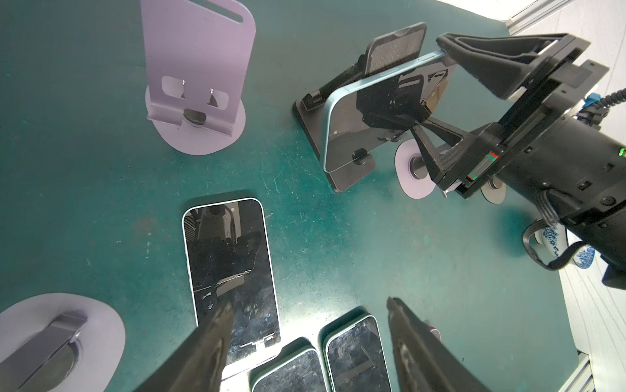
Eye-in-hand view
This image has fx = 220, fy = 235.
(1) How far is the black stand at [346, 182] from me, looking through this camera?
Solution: around 0.269 m
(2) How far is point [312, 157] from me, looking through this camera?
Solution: around 0.260 m
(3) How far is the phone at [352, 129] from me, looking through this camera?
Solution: around 0.170 m
